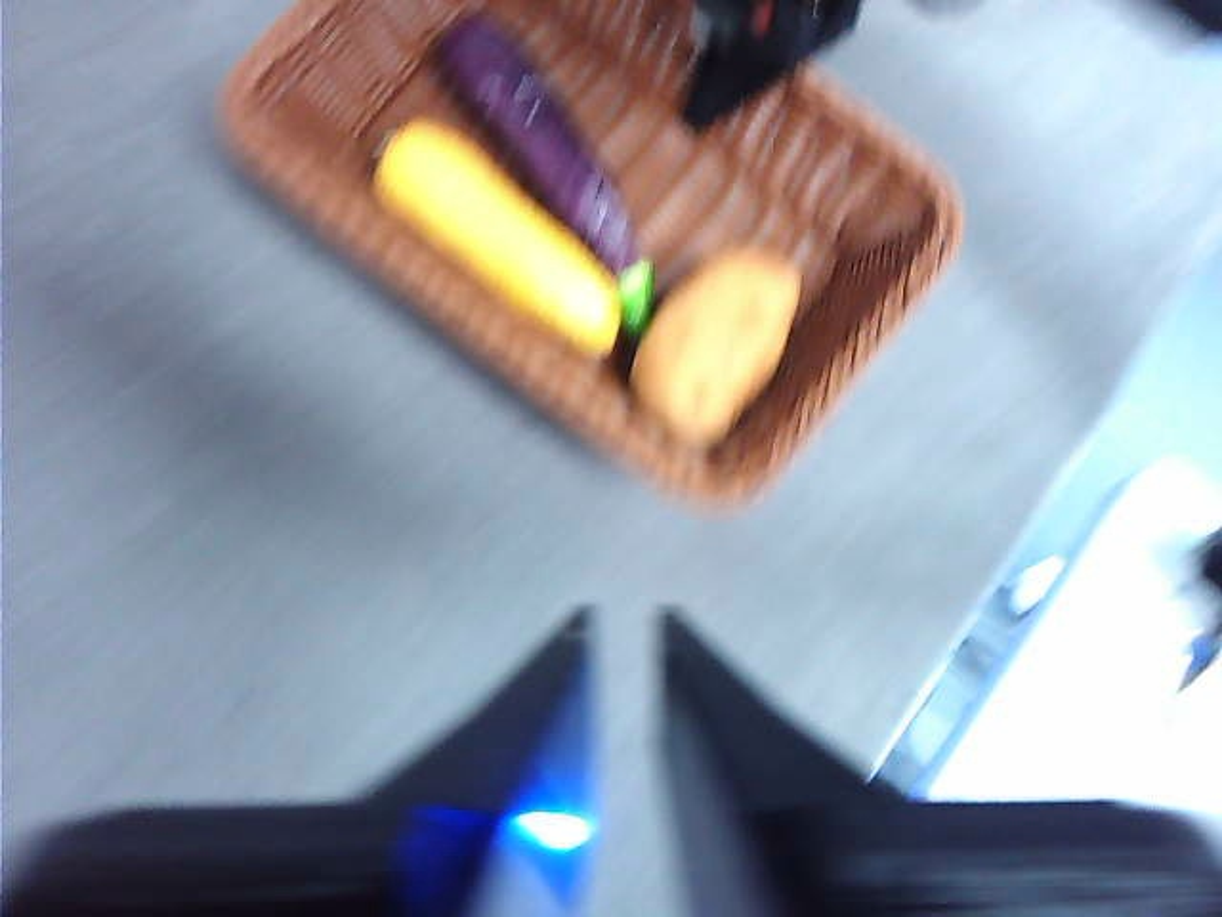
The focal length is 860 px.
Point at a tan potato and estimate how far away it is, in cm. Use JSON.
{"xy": [715, 346], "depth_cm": 45.3}
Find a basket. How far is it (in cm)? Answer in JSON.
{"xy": [285, 153], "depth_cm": 44.1}
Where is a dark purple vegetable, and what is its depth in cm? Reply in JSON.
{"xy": [545, 153], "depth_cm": 47.0}
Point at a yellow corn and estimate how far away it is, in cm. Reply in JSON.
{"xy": [487, 230], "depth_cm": 45.0}
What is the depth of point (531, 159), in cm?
47.3
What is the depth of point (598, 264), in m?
0.47
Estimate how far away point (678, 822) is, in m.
0.08
